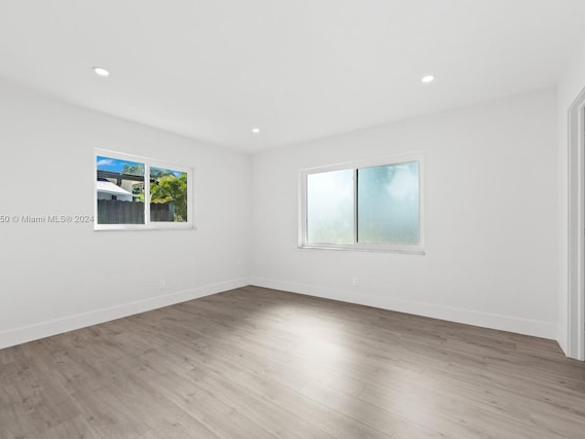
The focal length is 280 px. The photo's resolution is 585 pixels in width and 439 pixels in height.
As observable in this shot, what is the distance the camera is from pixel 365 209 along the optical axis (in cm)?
439

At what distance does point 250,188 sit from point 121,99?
285cm

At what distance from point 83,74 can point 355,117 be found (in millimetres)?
3058

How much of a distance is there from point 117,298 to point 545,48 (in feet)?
17.1

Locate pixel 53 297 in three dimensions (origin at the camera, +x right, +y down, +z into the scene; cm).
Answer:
(-268, 88, 312)

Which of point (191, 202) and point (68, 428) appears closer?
point (68, 428)

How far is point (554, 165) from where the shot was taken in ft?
9.62

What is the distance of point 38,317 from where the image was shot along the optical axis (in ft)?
9.89

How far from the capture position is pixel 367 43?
7.28ft

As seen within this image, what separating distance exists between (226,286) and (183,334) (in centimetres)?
202

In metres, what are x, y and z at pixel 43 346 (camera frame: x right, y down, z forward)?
(-2.51, 1.29, 2.80)

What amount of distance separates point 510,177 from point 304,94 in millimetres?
2485

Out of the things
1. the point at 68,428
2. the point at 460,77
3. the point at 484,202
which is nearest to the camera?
the point at 68,428

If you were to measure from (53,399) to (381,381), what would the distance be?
239 cm

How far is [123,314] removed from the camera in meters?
3.71

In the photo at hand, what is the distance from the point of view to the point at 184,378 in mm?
2224

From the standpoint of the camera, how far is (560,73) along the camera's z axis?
8.81ft

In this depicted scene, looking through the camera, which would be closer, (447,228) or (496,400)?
(496,400)

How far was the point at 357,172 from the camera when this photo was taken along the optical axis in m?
4.49

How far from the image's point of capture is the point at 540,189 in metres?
3.00

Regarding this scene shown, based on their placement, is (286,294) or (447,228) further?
(286,294)

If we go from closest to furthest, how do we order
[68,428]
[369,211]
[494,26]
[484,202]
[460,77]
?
[68,428] → [494,26] → [460,77] → [484,202] → [369,211]

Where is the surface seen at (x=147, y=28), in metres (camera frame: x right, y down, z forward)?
(-1.06, -1.39, 2.03)
